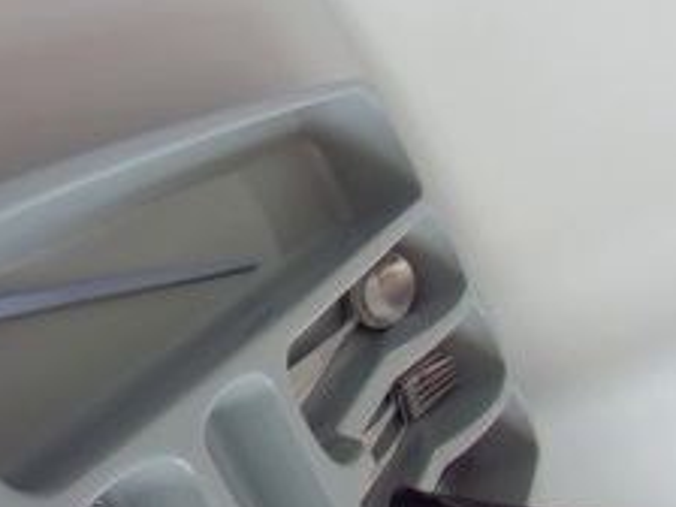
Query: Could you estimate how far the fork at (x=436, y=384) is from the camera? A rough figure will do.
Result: That's 44 cm.
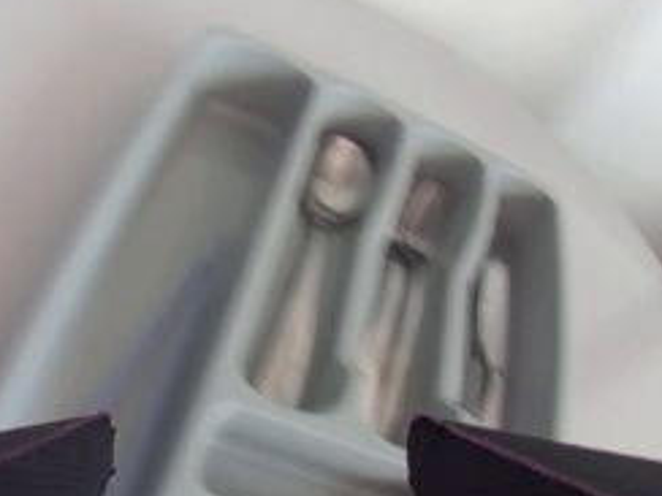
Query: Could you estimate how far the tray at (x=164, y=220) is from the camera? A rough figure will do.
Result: That's 35 cm.
